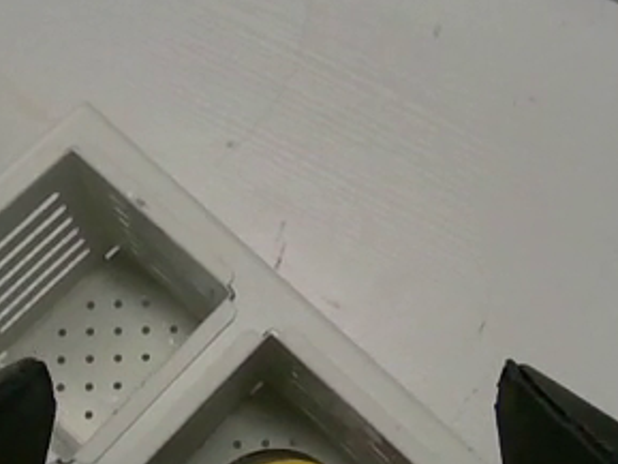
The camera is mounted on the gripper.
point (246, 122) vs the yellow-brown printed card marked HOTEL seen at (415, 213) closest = no yellow-brown printed card marked HOTEL in this image
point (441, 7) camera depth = 47.2 centimetres
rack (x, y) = (84, 159)
